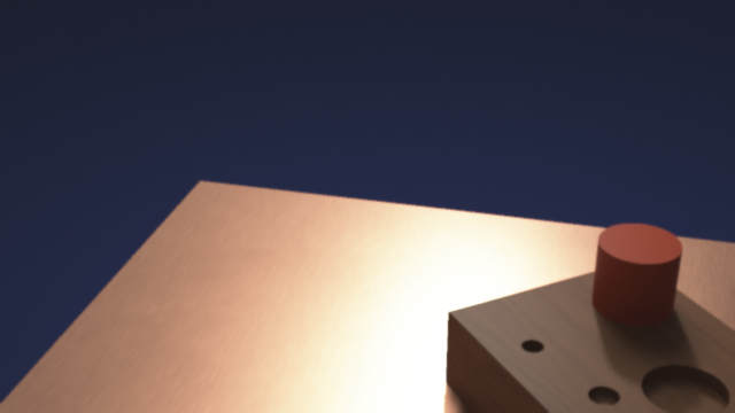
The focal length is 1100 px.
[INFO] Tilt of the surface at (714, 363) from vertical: 90°
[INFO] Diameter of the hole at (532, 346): 13 mm
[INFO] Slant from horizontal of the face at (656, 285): 90°
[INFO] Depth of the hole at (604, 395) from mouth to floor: 5 mm
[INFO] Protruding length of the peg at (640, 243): 41 mm
